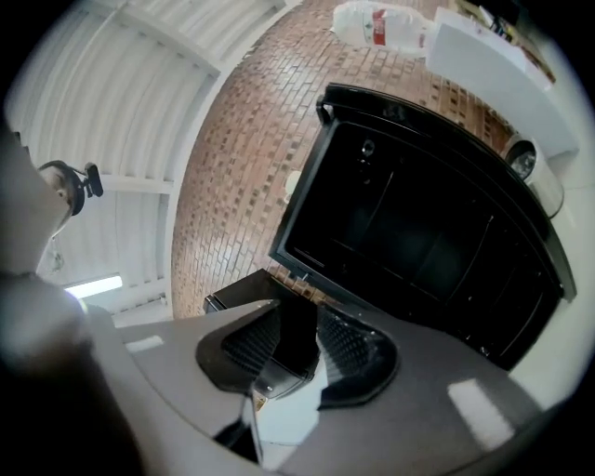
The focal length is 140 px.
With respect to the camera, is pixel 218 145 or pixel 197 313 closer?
pixel 218 145

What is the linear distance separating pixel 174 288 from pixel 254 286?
5.393 feet

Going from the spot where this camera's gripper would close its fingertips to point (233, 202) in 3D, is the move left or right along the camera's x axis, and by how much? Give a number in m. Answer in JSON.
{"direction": "left", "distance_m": 0.414}

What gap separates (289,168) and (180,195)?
3.930 ft

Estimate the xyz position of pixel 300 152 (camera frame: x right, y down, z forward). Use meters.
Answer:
(0.015, -0.426, 0.676)

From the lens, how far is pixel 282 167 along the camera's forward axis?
0.721m

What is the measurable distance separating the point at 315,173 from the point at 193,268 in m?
1.405

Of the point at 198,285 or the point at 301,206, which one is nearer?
the point at 301,206

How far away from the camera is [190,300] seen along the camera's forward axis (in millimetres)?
1257

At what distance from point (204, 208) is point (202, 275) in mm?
593

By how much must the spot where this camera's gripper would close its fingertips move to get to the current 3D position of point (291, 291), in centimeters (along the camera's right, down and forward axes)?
(-2.7, 25.3, 61.5)

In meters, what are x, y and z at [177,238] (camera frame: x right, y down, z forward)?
(-1.275, 0.043, 1.219)

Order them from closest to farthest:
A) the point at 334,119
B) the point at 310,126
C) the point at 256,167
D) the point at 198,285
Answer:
the point at 334,119, the point at 310,126, the point at 256,167, the point at 198,285

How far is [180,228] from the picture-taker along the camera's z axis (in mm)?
1168

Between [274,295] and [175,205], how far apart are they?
1428 millimetres

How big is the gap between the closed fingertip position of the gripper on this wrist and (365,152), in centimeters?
32.8

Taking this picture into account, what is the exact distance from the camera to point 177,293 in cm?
138.6

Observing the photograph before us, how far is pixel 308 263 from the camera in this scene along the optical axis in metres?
0.308

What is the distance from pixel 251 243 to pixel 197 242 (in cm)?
62.2

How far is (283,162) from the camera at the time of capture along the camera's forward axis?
71.7 centimetres

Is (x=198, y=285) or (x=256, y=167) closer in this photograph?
(x=256, y=167)

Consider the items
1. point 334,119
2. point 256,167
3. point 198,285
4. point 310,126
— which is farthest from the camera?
point 198,285

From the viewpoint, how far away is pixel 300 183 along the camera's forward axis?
0.949 feet

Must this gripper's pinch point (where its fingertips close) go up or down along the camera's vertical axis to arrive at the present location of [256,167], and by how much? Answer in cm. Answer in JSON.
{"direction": "up", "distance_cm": 45.4}

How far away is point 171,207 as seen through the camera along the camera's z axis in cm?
122.9

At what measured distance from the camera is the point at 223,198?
901 mm

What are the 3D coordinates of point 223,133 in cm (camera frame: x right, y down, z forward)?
(-56.9, -77.5, 86.9)
